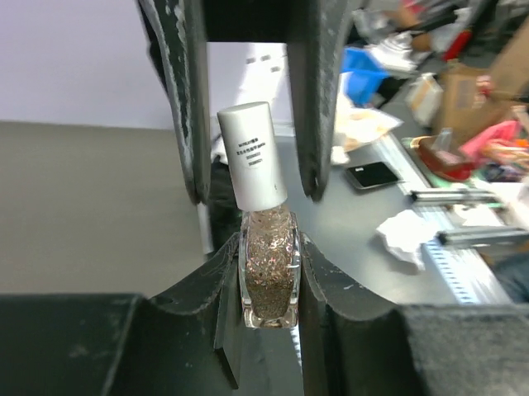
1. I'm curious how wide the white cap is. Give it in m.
0.015 m
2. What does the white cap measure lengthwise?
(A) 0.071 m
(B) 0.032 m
(B)
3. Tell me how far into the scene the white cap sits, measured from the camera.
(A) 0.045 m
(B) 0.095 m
(B)
